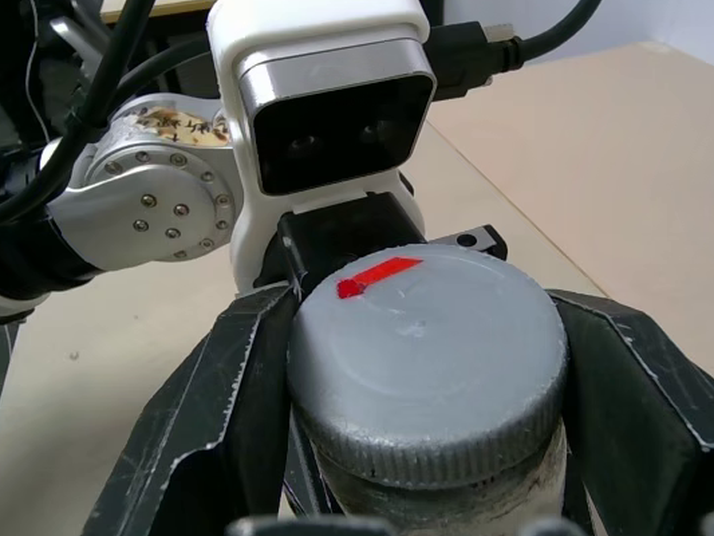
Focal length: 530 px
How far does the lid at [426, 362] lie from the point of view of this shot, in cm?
8.3
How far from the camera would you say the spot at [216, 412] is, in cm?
6.3
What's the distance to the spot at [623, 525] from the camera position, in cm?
6.9
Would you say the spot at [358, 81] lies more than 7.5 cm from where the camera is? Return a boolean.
true
